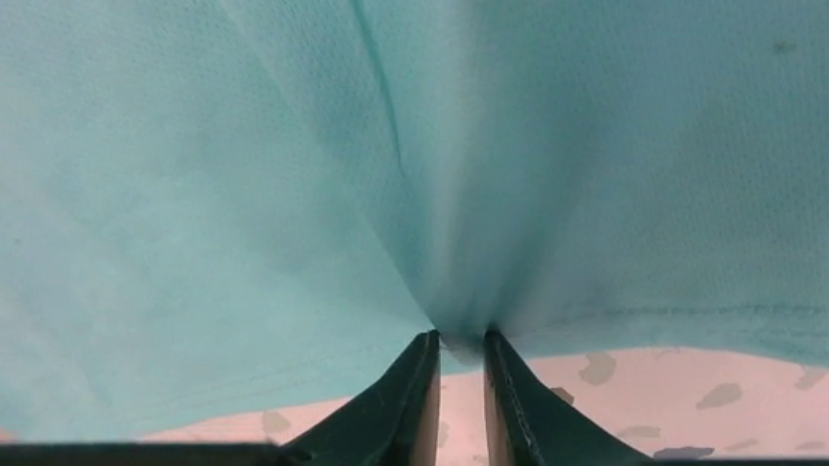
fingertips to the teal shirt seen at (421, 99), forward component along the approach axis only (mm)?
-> 16 mm
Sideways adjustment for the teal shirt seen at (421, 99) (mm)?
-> left 7 mm
